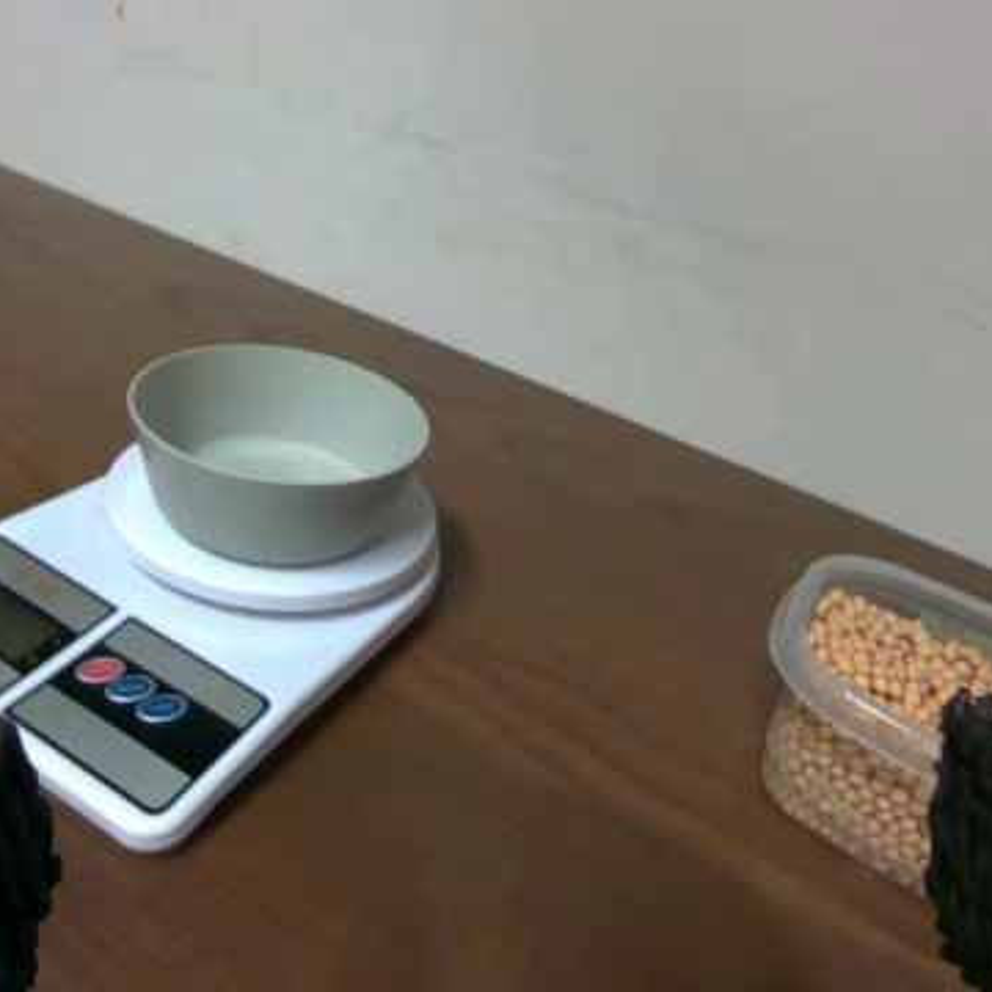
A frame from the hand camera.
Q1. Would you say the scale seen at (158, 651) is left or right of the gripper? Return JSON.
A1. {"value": "left"}

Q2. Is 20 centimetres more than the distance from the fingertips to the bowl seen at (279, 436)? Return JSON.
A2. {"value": false}

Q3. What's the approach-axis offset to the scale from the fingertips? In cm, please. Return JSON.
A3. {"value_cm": 19.5}

